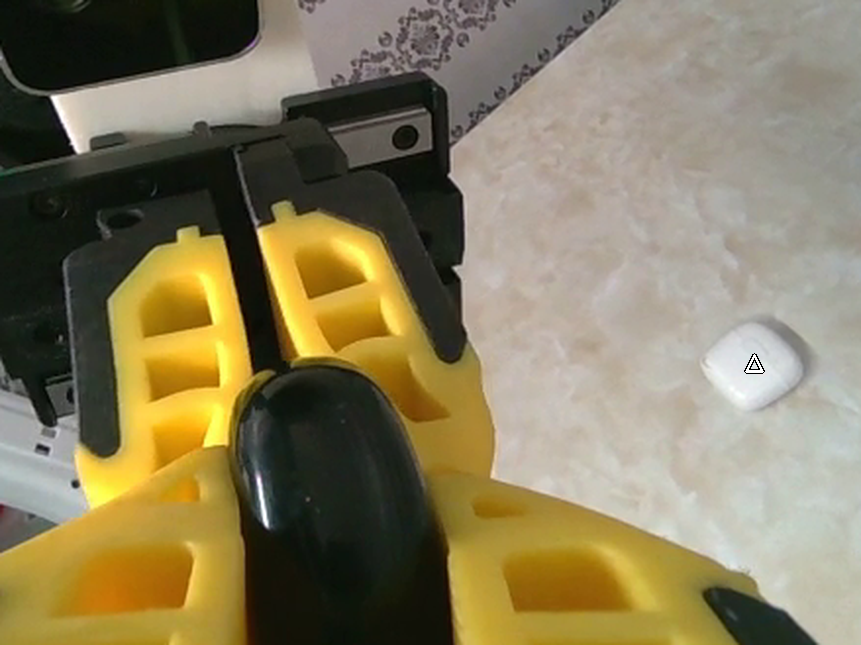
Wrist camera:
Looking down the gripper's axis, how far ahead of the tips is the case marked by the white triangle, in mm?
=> The case marked by the white triangle: 275 millimeters.
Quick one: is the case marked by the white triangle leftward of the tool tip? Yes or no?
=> no
